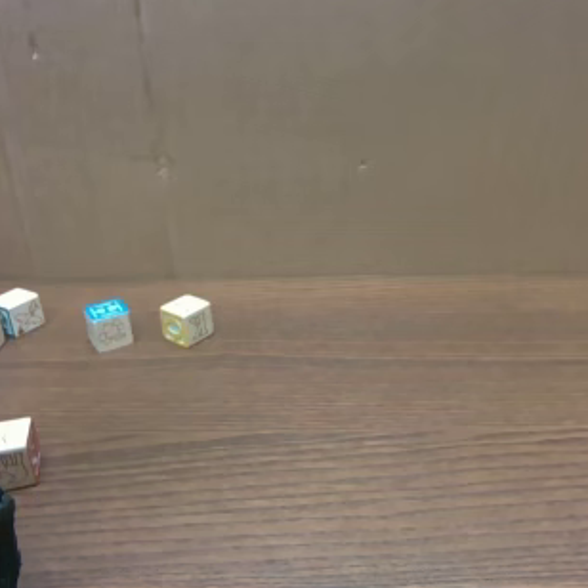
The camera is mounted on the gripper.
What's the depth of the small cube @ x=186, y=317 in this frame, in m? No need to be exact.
0.50
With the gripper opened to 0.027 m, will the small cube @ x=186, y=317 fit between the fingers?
No.
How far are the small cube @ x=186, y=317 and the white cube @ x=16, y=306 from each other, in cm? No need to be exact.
15
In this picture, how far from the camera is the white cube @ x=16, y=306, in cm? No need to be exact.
52
